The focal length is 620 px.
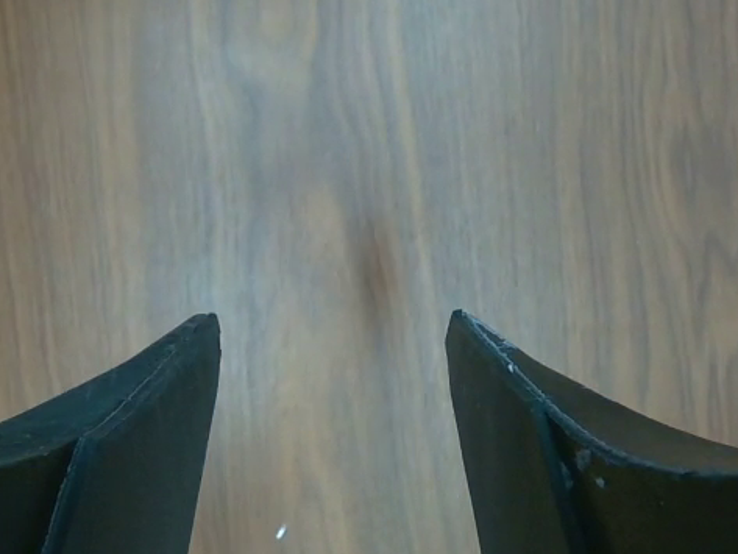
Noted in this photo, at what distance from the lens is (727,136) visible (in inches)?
11.38

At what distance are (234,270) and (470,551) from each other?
0.586 feet

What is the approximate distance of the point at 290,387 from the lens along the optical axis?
298 mm

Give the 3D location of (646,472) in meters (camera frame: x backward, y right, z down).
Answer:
(-0.056, 0.025, 0.017)

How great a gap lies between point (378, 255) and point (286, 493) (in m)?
0.126

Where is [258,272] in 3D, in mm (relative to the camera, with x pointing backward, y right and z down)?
(-293, -53, -2)

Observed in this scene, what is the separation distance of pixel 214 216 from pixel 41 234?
87 mm

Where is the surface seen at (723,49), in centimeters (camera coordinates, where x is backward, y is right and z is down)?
(-28.5, 16.3, -10.5)

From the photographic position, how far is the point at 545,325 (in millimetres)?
296

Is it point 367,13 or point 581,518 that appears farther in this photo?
point 367,13

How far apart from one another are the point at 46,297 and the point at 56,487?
10.26 inches

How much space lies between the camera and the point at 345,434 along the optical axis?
30.1cm

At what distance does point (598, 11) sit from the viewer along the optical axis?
0.283 m

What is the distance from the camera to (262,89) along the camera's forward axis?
0.285 m

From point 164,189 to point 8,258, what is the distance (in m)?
0.086

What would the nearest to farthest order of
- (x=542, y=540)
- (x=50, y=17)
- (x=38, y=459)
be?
(x=38, y=459)
(x=542, y=540)
(x=50, y=17)

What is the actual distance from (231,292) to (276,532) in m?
0.121

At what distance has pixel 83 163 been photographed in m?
0.287

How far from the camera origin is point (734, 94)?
287mm

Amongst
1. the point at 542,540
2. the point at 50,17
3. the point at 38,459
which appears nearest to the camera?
the point at 38,459

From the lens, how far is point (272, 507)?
304mm

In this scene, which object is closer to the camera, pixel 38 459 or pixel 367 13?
pixel 38 459

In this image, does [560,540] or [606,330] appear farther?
[606,330]
